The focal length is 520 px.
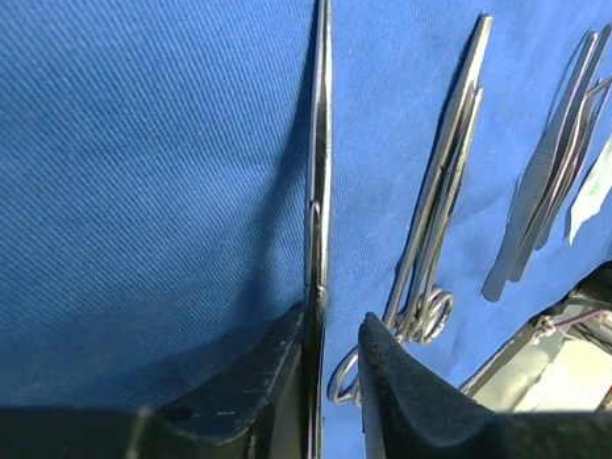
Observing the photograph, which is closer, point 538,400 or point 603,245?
point 603,245

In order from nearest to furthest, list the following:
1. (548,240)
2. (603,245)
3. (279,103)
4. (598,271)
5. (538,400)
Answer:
(279,103) → (548,240) → (603,245) → (598,271) → (538,400)

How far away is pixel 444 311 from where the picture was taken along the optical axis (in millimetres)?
230

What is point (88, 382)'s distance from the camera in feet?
0.318

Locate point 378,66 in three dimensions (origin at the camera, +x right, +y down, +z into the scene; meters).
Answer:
(0.016, -0.035, 0.112)

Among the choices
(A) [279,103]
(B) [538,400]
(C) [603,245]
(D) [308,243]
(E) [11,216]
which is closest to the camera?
(E) [11,216]

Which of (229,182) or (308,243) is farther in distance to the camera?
(308,243)

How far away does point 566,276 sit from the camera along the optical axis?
1.359ft

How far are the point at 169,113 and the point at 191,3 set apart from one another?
1.6cm

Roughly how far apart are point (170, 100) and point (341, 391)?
0.145 metres

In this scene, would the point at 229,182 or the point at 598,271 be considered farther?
the point at 598,271

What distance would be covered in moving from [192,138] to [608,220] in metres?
0.422

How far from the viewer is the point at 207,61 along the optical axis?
0.265ft

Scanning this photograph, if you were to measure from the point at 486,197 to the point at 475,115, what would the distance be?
2.48 inches

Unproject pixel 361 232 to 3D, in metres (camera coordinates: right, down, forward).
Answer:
(0.016, 0.001, 0.144)

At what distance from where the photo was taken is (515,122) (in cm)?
18.0

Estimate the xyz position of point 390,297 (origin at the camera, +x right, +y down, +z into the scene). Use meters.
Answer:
(0.031, 0.025, 0.185)

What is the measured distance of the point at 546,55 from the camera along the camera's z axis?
6.70 inches

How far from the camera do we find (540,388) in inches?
33.88

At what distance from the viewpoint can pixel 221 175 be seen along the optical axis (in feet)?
0.311

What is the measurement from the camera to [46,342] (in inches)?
3.36

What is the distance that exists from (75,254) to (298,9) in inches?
2.11
